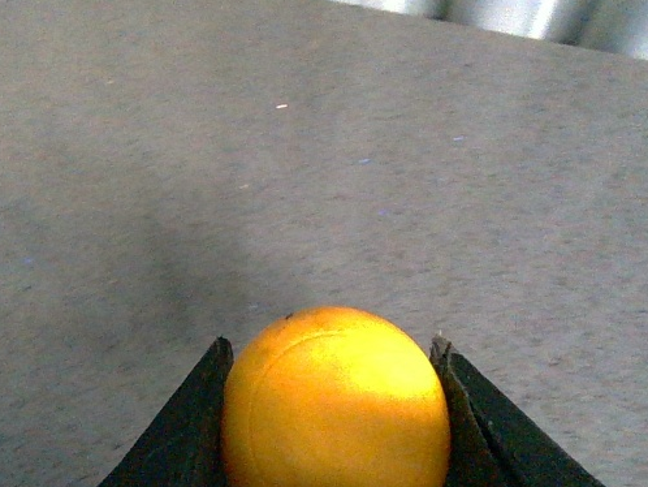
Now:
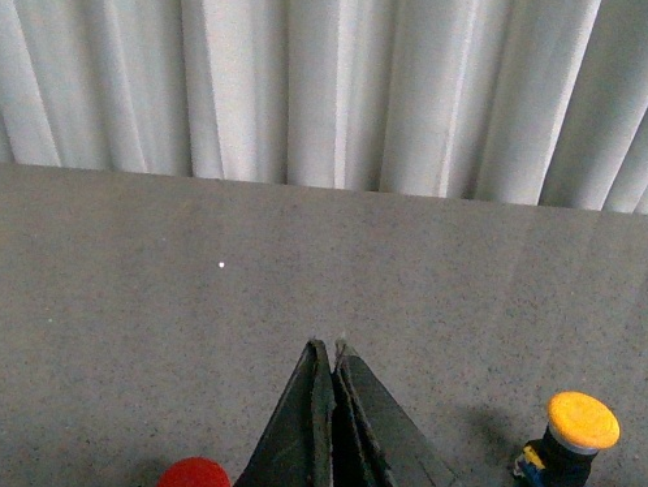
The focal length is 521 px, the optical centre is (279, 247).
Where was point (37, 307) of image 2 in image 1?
[112, 208]
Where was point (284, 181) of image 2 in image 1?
[447, 14]
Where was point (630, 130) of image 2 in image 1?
out of view
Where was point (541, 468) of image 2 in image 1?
out of view
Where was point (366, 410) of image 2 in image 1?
on the gripper
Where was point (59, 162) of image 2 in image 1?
out of view
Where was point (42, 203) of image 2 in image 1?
[116, 27]
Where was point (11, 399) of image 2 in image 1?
[80, 364]
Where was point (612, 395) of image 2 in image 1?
out of view
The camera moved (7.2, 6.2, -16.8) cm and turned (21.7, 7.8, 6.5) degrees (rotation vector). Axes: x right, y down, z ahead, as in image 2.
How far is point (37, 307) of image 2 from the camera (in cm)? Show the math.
Same point in image 1: (112, 208)
Lens distortion: small
Corrected for the turn = (112, 208) rotated by (-21.7, -7.8, -6.5) degrees = (26, 440)
Disparity in y = 440 - 307 = 133 px
Pixels from centre = 440 - 247 = 193 px
Depth = (focal length · move down - pixels from centre · move ahead) / disparity = (521 · 6.2 - 193 · (-16.8)) / 133 = (3230.2 - (-3242.4)) / 133 = 6472.6 / 133 = 48.7 cm
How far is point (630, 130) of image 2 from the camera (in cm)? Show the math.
Same point in image 1: out of view, so can't triangulate
Depth ≈ 61.5 cm
